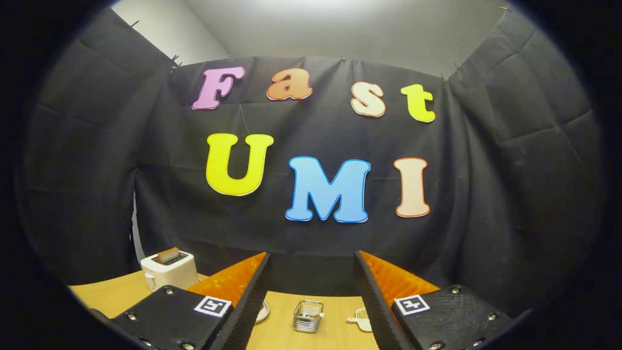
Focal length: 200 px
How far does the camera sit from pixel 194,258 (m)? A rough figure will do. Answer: 0.72 m.
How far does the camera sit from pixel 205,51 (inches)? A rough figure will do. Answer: 58 in.
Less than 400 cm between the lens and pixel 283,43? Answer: Yes.
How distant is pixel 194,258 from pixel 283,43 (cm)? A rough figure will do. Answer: 233 cm.
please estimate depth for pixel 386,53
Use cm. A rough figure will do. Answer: 155 cm.
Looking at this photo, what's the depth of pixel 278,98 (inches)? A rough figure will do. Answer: 34 in.
